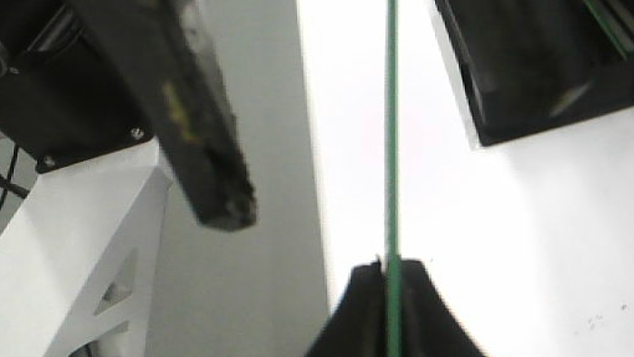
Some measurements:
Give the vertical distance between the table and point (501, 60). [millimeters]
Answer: 219 millimetres.
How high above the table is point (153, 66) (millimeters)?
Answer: 236 millimetres.
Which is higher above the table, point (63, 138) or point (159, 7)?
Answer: Point (159, 7).
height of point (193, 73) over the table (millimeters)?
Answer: 231 millimetres.
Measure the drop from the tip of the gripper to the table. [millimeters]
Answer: 186 millimetres.
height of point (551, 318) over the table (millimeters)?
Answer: 0 millimetres.
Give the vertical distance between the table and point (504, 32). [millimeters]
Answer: 225 millimetres.
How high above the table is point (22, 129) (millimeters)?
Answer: 44 millimetres.
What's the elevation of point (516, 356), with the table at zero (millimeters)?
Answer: 0 millimetres.
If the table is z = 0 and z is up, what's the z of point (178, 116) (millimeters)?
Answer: 228 millimetres.
